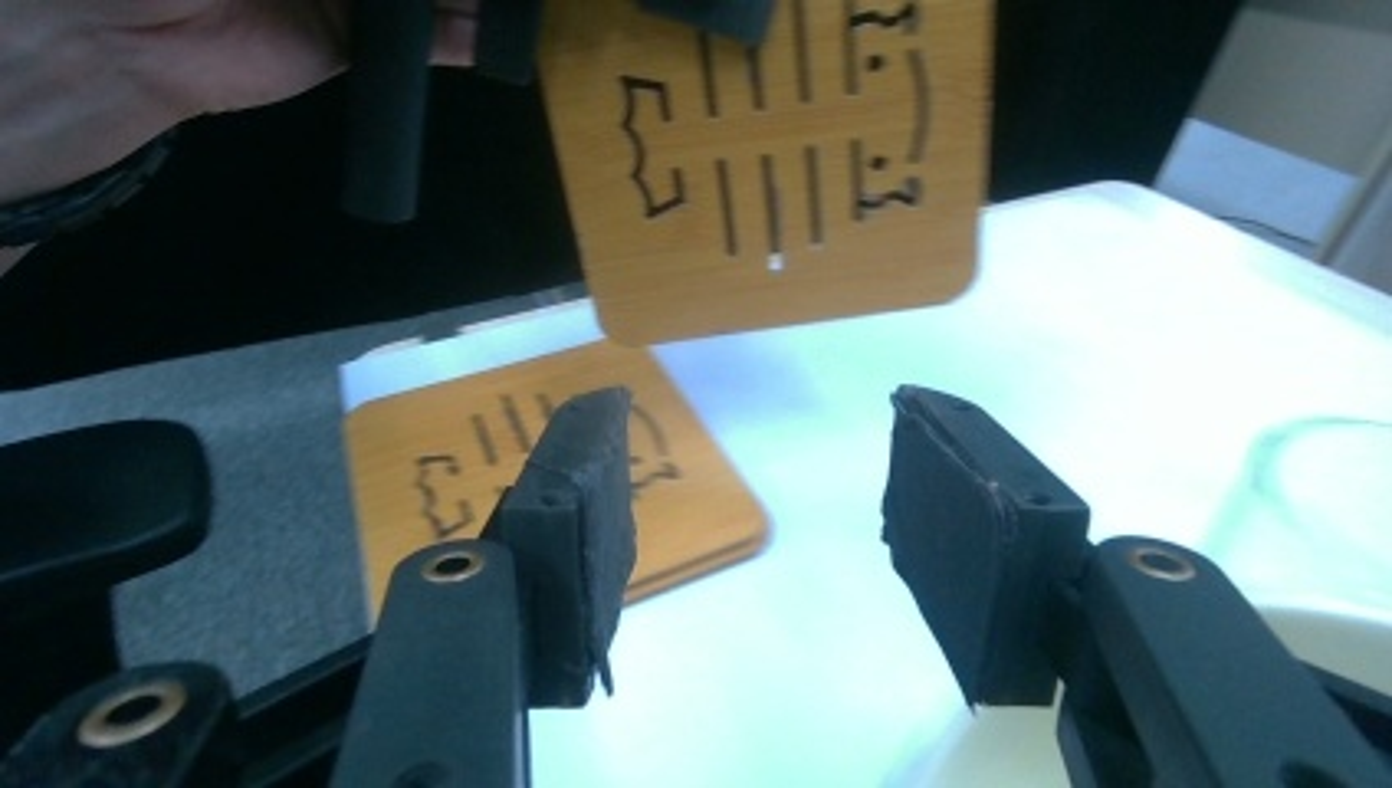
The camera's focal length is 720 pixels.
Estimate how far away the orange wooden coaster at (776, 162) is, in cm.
24.2
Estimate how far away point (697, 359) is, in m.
0.36
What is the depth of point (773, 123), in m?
0.23
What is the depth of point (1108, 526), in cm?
27.5
